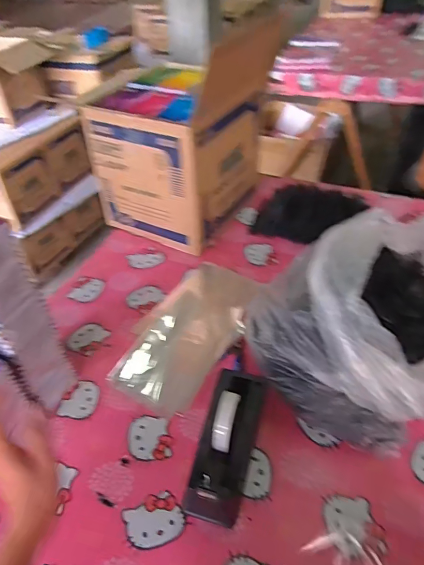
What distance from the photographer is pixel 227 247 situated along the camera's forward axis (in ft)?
3.416

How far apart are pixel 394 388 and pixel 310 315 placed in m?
0.155

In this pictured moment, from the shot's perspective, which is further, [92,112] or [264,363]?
[92,112]

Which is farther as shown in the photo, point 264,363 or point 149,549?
point 264,363

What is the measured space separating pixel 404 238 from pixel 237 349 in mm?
343

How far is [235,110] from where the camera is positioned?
967mm

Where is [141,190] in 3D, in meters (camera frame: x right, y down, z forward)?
(-0.164, -0.205, 0.974)

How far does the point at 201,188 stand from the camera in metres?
0.925

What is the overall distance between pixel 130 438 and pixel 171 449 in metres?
0.073

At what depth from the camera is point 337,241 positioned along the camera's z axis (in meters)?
0.700

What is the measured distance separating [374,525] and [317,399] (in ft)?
0.603

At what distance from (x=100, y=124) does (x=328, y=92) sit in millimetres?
1594

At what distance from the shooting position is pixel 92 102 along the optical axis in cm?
96.7

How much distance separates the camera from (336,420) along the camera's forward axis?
0.615 meters

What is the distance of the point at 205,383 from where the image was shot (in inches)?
28.56

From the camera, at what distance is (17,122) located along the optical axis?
7.497ft

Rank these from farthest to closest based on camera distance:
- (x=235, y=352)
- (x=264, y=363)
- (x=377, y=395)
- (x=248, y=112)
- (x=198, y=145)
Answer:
(x=248, y=112) > (x=198, y=145) > (x=235, y=352) > (x=264, y=363) > (x=377, y=395)

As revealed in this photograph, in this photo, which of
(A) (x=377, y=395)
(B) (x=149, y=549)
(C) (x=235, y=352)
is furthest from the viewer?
(C) (x=235, y=352)

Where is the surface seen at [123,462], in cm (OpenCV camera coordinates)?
(-14.2, 28.8, 62.5)

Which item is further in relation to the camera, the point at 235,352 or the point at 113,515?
the point at 235,352

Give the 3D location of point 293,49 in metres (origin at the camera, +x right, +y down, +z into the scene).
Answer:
(0.408, -1.168, 2.341)

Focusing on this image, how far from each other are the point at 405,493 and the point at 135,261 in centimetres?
72.5

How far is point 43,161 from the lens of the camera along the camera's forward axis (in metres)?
2.080
